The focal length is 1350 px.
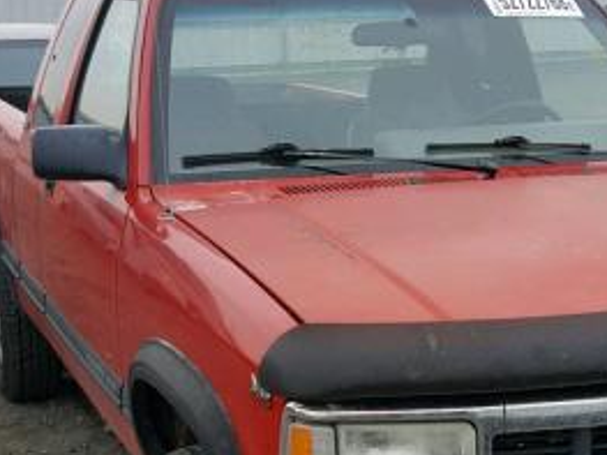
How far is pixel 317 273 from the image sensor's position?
2.79 meters

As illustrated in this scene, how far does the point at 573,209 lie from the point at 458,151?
1.98ft

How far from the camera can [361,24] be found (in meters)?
4.13

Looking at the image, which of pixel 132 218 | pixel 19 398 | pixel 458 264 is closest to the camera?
pixel 458 264

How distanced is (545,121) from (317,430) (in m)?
1.91

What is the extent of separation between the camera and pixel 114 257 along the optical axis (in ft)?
12.2

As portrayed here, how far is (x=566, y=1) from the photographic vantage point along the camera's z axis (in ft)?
14.6

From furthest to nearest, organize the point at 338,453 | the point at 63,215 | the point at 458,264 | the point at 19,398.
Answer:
the point at 19,398 > the point at 63,215 > the point at 458,264 > the point at 338,453

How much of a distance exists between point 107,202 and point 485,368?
1.80 meters

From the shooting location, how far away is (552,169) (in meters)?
3.77

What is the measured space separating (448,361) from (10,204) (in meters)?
3.58

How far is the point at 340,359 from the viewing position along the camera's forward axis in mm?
2328

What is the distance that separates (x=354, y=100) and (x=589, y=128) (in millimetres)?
720

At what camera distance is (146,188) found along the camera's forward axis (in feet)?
11.9

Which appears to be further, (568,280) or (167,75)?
(167,75)

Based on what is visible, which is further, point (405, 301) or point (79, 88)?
point (79, 88)

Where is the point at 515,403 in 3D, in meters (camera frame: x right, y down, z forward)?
(0.38, 0.31, 2.36)

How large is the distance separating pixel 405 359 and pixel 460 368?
97mm

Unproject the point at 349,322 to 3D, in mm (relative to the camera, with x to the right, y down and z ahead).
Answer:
(85, 174, 2478)

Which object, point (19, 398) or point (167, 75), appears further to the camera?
point (19, 398)

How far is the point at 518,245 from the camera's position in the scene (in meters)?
2.95

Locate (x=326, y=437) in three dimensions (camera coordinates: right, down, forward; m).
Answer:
(0.04, 0.37, 2.38)

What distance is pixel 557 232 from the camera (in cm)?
306
